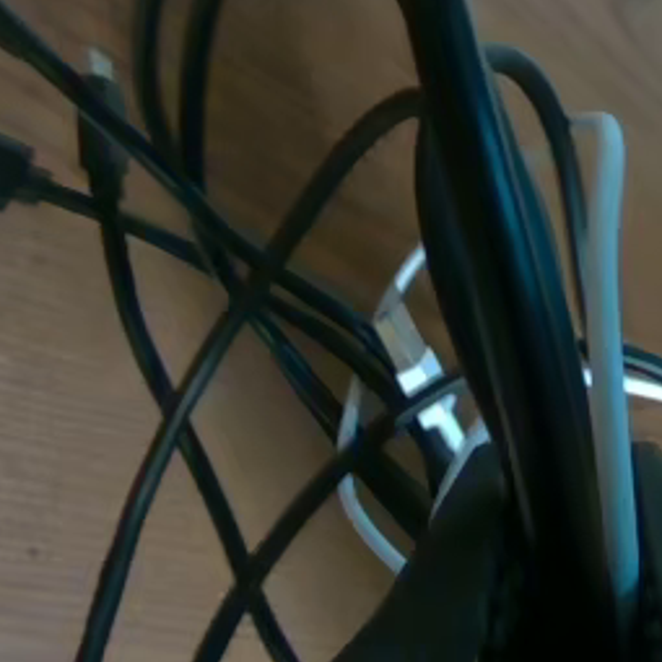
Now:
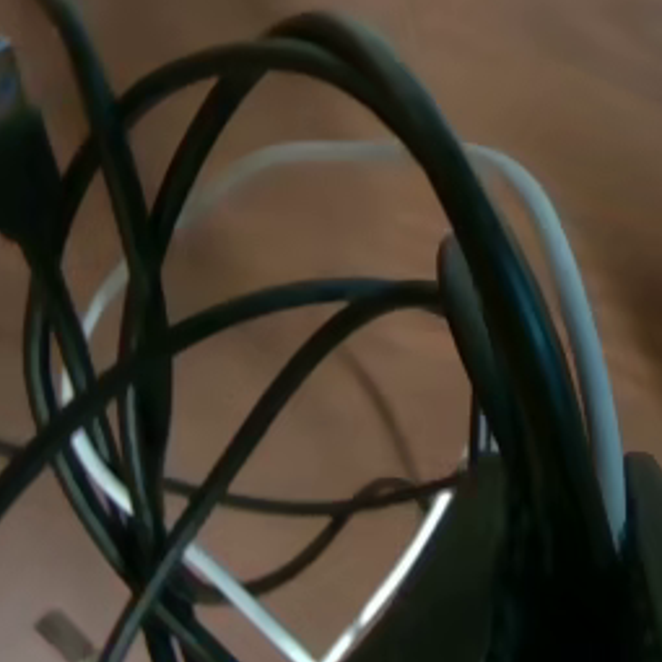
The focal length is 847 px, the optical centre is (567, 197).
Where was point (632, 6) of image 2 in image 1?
out of view
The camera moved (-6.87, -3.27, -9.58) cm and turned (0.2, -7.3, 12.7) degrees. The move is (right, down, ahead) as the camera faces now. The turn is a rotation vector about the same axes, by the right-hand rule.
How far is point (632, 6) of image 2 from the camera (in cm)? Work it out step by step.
Same point in image 1: out of view, so can't triangulate
Depth: about 56.8 cm
